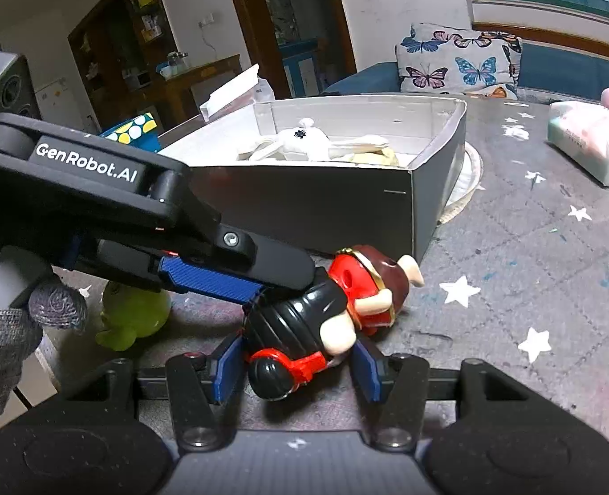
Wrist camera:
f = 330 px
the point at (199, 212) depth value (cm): 10.7
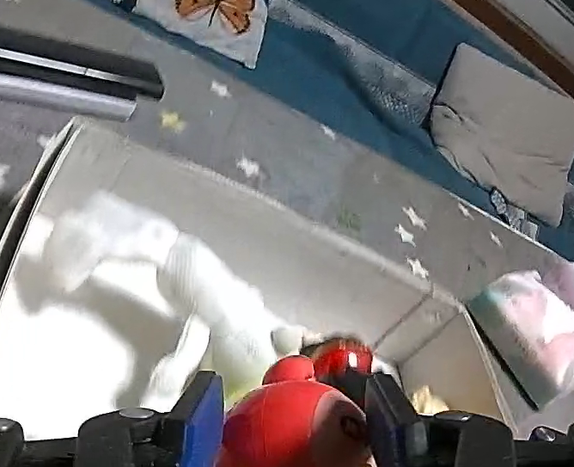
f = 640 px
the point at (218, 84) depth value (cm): 61.4
